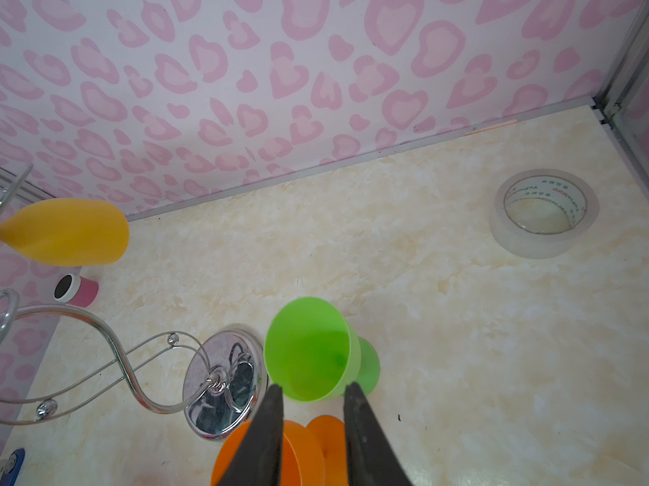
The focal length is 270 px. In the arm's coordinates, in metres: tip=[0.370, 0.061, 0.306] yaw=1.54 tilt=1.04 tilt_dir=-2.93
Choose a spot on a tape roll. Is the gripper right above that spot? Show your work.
Tape roll: pixel (543, 213)
Going straight down, the gripper lands at: (401, 407)
Gap right in the image ≈ 0.221 m
Gap up in the image ≈ 0.210 m
Image right, in the arm's axes = (cos(yaw), sin(yaw)) = (cos(1.54), sin(1.54)) = (0.031, 1.000)
Image up, in the arm's axes = (-sin(yaw), cos(yaw)) = (-1.000, 0.031)
Move = gap right × image right + gap up × image up = 0.221 × (0.031, 1.000) + 0.210 × (-1.000, 0.031) = (-0.203, 0.228) m
Target = tip + move = (0.370, 0.061) + (-0.203, 0.228) = (0.167, 0.289) m
Length of the move = √((-0.203)² + 0.228²) = 0.305 m
Lined up (within 0.02 m)? 0.305 ≥ 0.02, so no
